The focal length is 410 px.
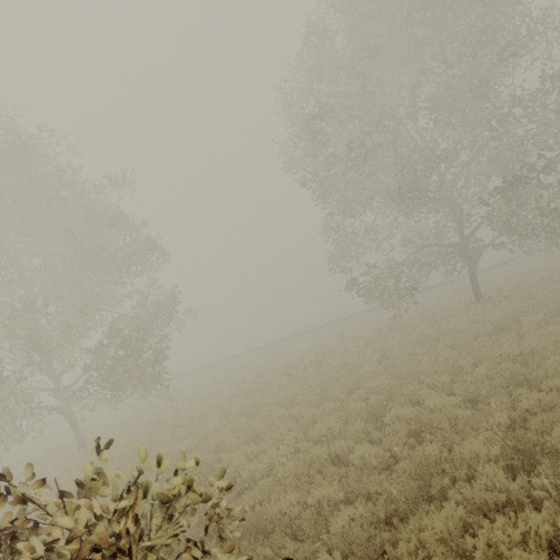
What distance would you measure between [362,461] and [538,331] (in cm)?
823

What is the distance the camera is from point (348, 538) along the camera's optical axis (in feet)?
17.7

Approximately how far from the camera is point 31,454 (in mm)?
23135

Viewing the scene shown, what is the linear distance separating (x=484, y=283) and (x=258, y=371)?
1823 centimetres

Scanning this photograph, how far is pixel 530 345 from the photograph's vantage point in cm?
1166

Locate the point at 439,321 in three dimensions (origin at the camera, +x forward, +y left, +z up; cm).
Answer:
(2008, -753, -211)

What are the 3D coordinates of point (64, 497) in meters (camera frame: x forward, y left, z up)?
(2.93, 1.67, -1.68)

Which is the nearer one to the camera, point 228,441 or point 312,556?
point 312,556

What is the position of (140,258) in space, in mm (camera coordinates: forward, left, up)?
(20991, 7172, 1009)

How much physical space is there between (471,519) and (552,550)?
0.93 m

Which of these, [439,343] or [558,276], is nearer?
[439,343]

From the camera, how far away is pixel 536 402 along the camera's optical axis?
27.3 feet

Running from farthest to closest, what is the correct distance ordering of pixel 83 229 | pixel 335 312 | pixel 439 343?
pixel 335 312 > pixel 83 229 > pixel 439 343

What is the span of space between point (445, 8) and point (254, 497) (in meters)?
17.6

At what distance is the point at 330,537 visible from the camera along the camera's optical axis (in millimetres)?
5961

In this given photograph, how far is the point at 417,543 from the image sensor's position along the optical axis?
5.15 metres

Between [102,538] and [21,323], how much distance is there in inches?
708

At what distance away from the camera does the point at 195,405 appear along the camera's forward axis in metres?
20.5

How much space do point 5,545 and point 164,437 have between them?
13.8 metres

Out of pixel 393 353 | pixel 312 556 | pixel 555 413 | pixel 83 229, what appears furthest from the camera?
pixel 83 229

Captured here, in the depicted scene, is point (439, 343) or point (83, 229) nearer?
point (439, 343)
